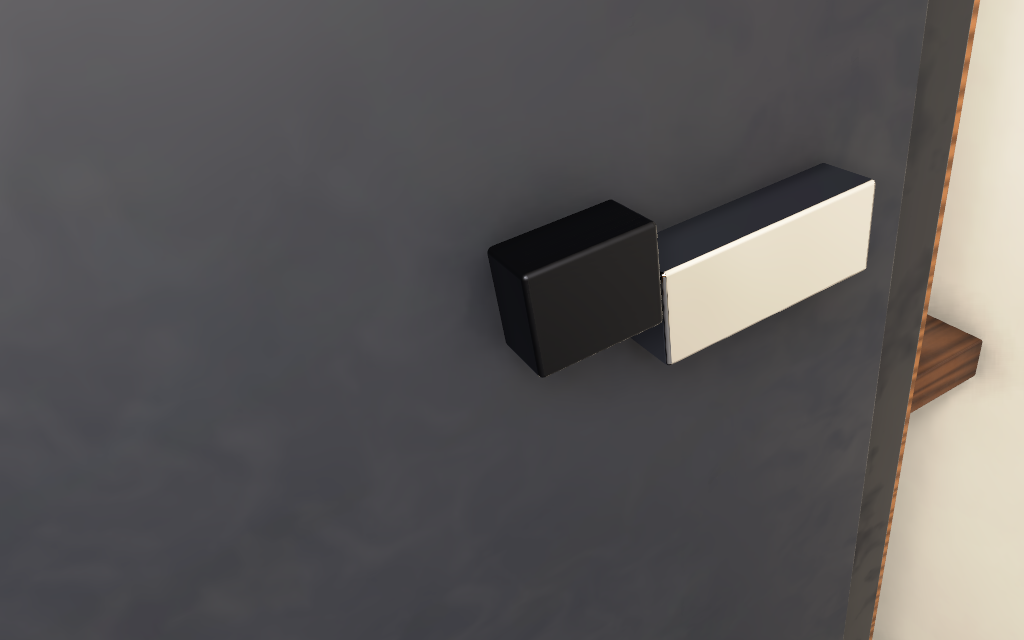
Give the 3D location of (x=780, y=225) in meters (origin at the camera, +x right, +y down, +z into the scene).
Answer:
(0.096, -0.034, 0.266)

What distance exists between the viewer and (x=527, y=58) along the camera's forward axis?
0.722ft

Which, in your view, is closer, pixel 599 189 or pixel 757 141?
pixel 599 189

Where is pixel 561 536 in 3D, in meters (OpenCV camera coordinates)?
(0.021, 0.094, 0.323)

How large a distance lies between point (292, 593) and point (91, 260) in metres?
0.140

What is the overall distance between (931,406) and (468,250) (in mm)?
650

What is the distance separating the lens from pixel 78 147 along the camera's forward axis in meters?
0.177

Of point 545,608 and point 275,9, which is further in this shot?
point 545,608

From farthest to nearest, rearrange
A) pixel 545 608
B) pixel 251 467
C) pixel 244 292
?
pixel 545 608
pixel 251 467
pixel 244 292

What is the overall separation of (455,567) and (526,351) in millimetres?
108

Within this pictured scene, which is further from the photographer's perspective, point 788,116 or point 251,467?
point 788,116

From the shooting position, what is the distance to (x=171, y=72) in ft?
0.587

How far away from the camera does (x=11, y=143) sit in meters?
0.170

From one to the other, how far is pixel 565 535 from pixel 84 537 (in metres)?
0.184

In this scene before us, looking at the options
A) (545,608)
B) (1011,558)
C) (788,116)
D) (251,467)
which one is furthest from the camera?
(1011,558)

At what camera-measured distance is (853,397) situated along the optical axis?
385mm

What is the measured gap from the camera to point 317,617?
27.7cm

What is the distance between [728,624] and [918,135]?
284 mm

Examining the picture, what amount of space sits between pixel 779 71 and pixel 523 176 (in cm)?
10.6

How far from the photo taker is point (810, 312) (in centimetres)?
33.7

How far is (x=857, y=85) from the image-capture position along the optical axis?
28.9 cm

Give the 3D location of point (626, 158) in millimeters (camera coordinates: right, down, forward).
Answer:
(39, -55, 253)

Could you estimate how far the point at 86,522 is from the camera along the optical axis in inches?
8.60
